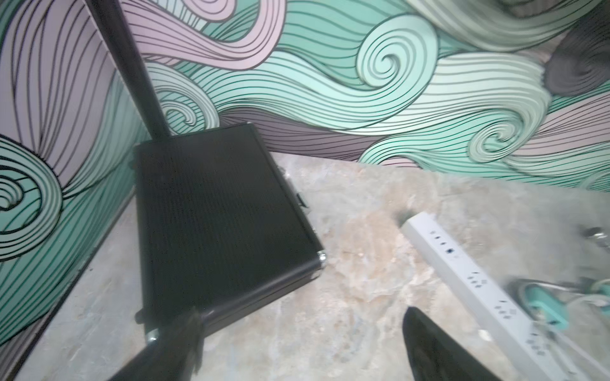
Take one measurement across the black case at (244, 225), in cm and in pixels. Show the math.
Physical span ≈ 21.2 cm
Edges: (139, 245), (304, 214)
Span in pixels = √((304 − 139)² + (245 − 214)²) = 168 px
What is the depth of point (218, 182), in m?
0.33
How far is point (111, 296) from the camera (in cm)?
27.6
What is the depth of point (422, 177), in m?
0.47
